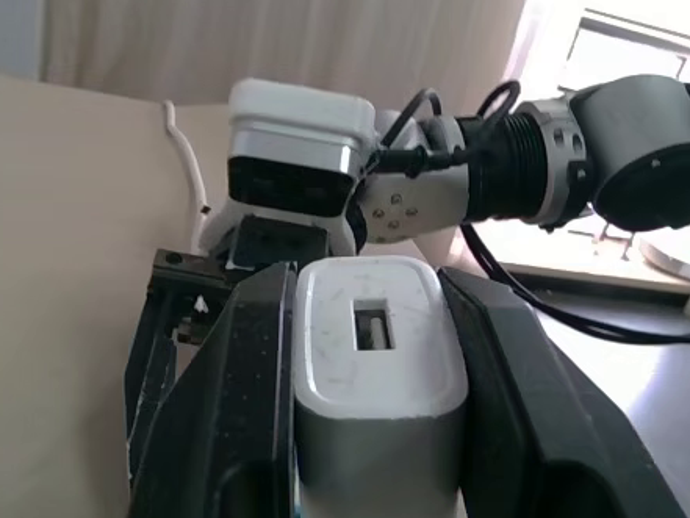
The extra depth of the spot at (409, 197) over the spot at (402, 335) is 0.220 m.
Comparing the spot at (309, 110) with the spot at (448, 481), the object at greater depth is the spot at (309, 110).
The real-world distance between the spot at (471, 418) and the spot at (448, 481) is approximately 0.009 m.
